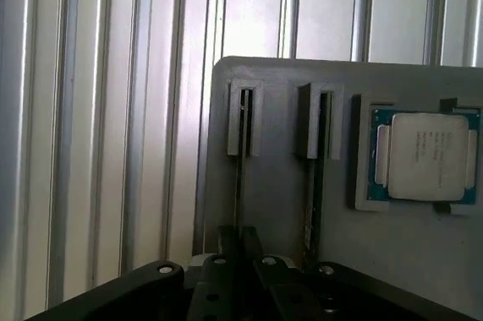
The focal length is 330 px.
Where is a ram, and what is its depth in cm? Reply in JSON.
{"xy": [239, 174], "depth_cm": 17.1}
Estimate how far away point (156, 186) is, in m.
0.182
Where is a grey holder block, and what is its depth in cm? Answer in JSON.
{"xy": [275, 206], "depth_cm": 17.4}
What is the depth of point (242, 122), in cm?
16.1
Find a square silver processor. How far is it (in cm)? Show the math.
Location: (423, 155)
Edges: (425, 200), (430, 113)
Apparent size = sqrt((430 - 425)^2 + (200 - 113)^2) = 87 px
Physical size: about 4.2 cm
Distance from the camera = focal length * physical size / apparent size = 330 * 4.2 / 87 = 15.9 cm
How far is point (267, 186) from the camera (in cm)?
17.4
